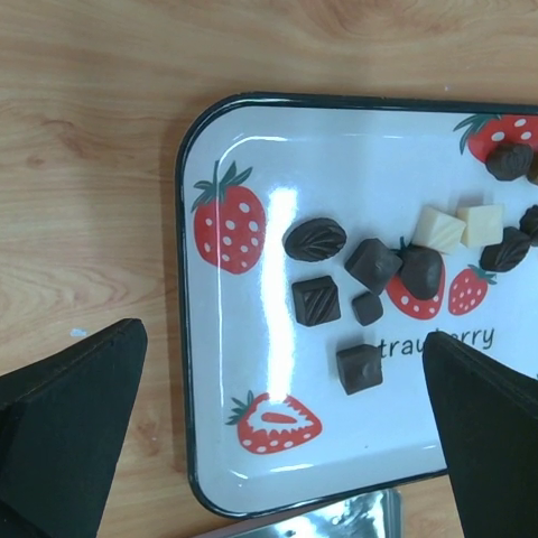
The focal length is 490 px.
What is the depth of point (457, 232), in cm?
30.9
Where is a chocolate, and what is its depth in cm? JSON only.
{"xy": [316, 240], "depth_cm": 28.4}
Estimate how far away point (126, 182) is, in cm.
25.9
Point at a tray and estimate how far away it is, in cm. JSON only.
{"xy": [353, 159], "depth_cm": 28.9}
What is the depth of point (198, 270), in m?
0.276
